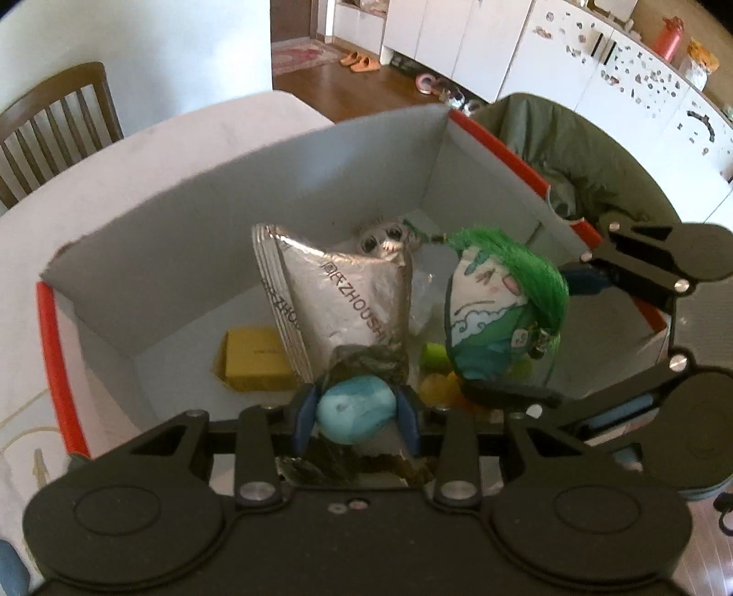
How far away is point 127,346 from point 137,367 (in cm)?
1.9

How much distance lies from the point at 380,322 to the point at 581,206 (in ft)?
1.678

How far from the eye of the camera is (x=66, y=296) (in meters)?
0.130

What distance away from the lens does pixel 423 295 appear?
0.234 m

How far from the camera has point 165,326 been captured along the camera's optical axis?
209mm

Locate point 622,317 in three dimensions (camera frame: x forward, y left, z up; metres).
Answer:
(0.166, -0.162, -0.003)

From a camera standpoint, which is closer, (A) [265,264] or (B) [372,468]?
(A) [265,264]

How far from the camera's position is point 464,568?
1.60 inches

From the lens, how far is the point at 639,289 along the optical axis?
0.400ft

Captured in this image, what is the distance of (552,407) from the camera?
117 mm

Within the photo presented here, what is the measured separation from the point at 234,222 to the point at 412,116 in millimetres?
133

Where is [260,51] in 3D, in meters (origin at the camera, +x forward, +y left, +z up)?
(0.871, 0.337, 0.882)

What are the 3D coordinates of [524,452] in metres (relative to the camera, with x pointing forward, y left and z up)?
(0.071, -0.040, -0.033)

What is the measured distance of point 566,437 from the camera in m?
0.076

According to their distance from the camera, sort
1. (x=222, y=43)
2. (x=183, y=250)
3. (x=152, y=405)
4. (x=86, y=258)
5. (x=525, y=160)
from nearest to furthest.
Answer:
1. (x=86, y=258)
2. (x=183, y=250)
3. (x=152, y=405)
4. (x=525, y=160)
5. (x=222, y=43)

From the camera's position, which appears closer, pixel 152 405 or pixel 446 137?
pixel 152 405

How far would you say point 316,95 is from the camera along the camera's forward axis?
1.724 meters

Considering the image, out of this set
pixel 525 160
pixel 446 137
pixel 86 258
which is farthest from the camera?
pixel 525 160

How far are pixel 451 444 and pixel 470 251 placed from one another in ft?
0.382

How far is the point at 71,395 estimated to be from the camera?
0.325 feet

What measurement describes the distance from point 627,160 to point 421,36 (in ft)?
6.200

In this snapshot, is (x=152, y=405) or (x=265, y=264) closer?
(x=265, y=264)
